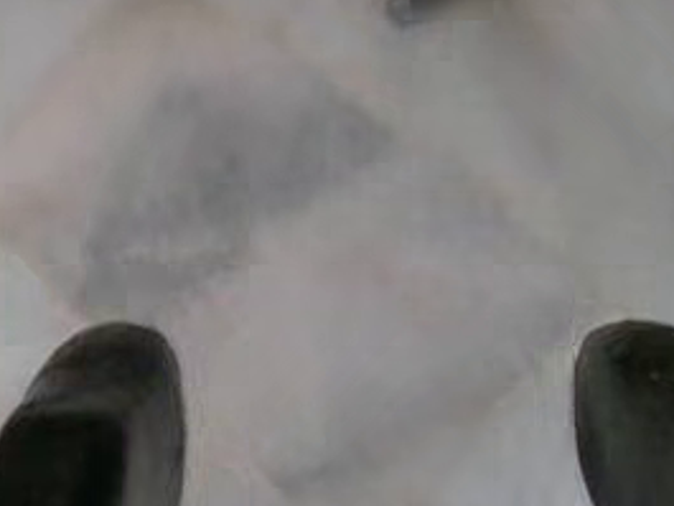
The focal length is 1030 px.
Give me the direct distance from the pale marble-tiled floor seen at 275,179 to the spot at pixel 586,59.
approx. 24.9 cm
depth from camera for the pale marble-tiled floor seen at 275,179
approx. 77.3 cm
Tell me the distance from the viewpoint to the spot at pixel 19,341.
approx. 75.3 cm
how far away is the spot at pixel 362,102 from the camera in this shot
approx. 79.0 cm
